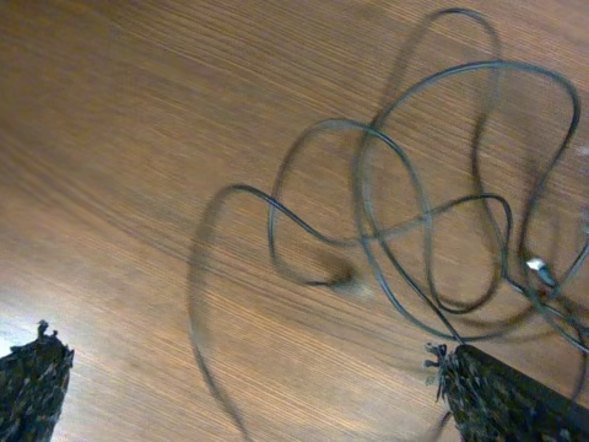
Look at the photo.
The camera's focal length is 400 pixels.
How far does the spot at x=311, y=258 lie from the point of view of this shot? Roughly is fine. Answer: 33 cm
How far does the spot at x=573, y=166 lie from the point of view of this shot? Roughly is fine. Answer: 34 cm
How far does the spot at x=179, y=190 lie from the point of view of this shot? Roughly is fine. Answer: 33 cm
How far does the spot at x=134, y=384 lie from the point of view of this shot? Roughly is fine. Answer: 32 cm
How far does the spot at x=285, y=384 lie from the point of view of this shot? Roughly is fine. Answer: 32 cm
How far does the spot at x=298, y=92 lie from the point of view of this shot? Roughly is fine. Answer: 34 cm
